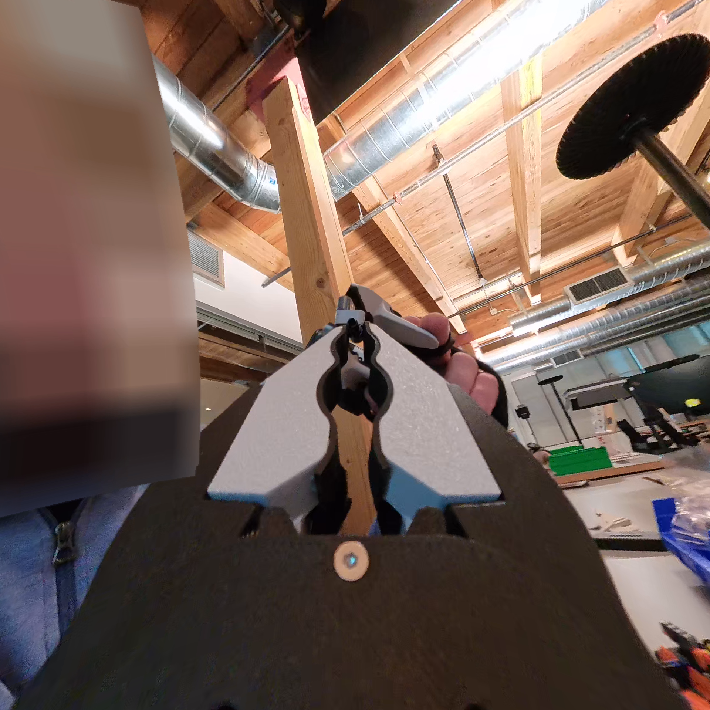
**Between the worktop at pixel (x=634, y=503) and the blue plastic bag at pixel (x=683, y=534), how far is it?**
66 centimetres

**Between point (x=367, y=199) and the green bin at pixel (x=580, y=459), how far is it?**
233 centimetres

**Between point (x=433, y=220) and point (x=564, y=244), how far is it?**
231 centimetres

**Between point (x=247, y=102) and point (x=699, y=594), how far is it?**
241 centimetres

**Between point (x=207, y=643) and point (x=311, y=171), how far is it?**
147 centimetres

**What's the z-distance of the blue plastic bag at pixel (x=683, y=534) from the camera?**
45 centimetres

